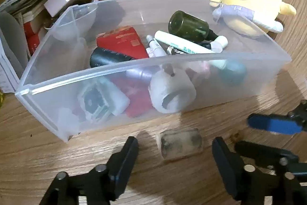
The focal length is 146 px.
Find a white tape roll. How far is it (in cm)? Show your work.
Pixel: (173, 91)
Edge pixels: (151, 100), (189, 78)
Size in pixels = √((189 - 151)² + (100 - 78)²) = 44 px
Physical size ≈ 3.4 cm
Depth = focal length · physical size / size in pixels = 146 · 3.4 / 44 = 11.3 cm
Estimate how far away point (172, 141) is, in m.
0.121
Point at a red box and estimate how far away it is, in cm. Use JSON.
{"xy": [121, 44], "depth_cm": 16.3}
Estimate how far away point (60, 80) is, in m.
0.062
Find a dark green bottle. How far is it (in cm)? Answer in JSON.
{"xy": [190, 25], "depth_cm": 19.3}
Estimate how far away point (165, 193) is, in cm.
10.3
